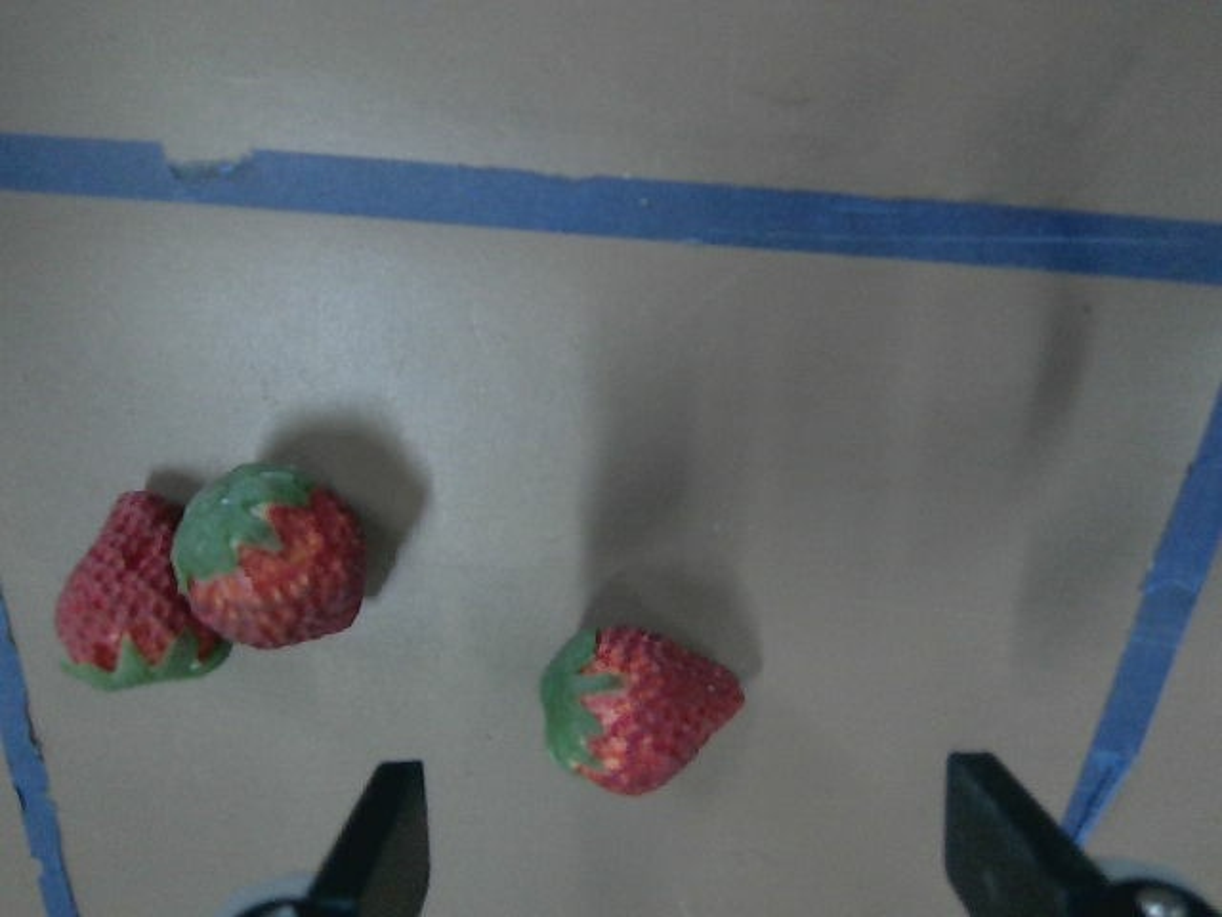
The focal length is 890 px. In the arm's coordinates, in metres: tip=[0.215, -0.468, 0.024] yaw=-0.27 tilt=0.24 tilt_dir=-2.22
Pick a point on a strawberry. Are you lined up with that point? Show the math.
Strawberry: pixel (634, 702)
Going straight down, the gripper lands at: (681, 773)
Error right in the image ≈ -0.008 m
Error up in the image ≈ 0.014 m
Image right, in the arm's axes = (cos(yaw), sin(yaw)) = (cos(-0.27), sin(-0.27)) = (0.964, -0.267)
Image up, in the arm's axes = (-sin(yaw), cos(yaw)) = (0.267, 0.964)
Move = error right × image right + error up × image up = -0.008 × (0.964, -0.267) + 0.014 × (0.267, 0.964) = (-0.004, 0.016) m
Goal = tip + move = (0.215, -0.468) + (-0.004, 0.016) = (0.211, -0.452) m
Length of the move = √((-0.004)² + 0.016²) = 0.016 m
Lined up (within 0.02 m)? 0.016 < 0.02, so yes
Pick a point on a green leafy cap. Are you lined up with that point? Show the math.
Green leafy cap: pixel (226, 514)
Going straight down, the gripper lands at: (681, 773)
Error right in the image ≈ -0.077 m
Error up in the image ≈ 0.051 m
Image right, in the arm's axes = (cos(yaw), sin(yaw)) = (cos(-0.27), sin(-0.27)) = (0.964, -0.267)
Image up, in the arm's axes = (-sin(yaw), cos(yaw)) = (0.267, 0.964)
Move = error right × image right + error up × image up = -0.077 × (0.964, -0.267) + 0.051 × (0.267, 0.964) = (-0.061, 0.070) m
Goal = tip + move = (0.215, -0.468) + (-0.061, 0.070) = (0.154, -0.398) m
Length of the move = √((-0.061)² + 0.070²) = 0.093 m
Lined up (within 0.02 m)? 0.093 ≥ 0.02, so no
